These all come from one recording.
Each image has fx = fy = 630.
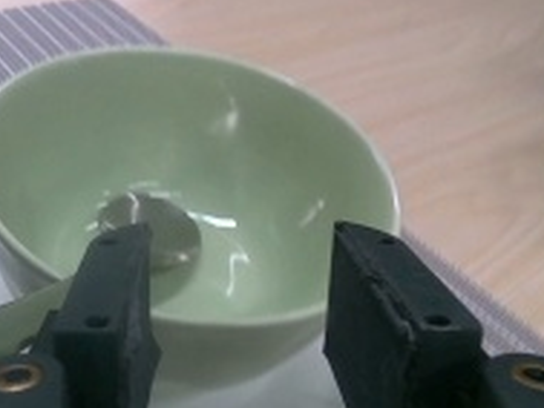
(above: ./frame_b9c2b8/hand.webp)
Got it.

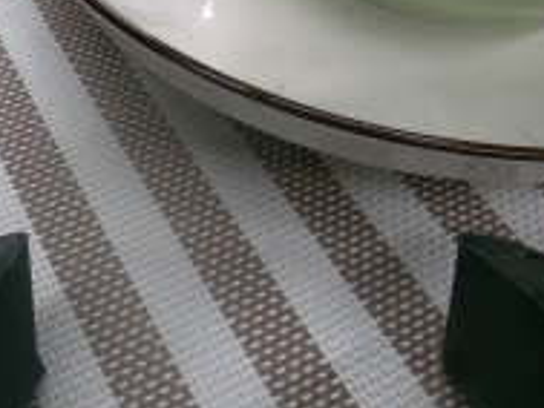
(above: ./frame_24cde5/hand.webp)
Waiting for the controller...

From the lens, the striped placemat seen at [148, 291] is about 4 in away.
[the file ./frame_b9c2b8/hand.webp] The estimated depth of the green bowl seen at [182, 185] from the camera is 9 in.
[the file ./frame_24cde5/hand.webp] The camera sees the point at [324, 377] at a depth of 4 in.
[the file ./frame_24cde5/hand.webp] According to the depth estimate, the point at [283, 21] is 6 in from the camera.
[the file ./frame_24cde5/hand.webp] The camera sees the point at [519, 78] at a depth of 6 in.
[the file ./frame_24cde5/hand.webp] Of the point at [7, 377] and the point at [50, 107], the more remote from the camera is the point at [50, 107].
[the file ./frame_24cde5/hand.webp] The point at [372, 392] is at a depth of 4 in.
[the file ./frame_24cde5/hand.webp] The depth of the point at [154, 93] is 5 in.
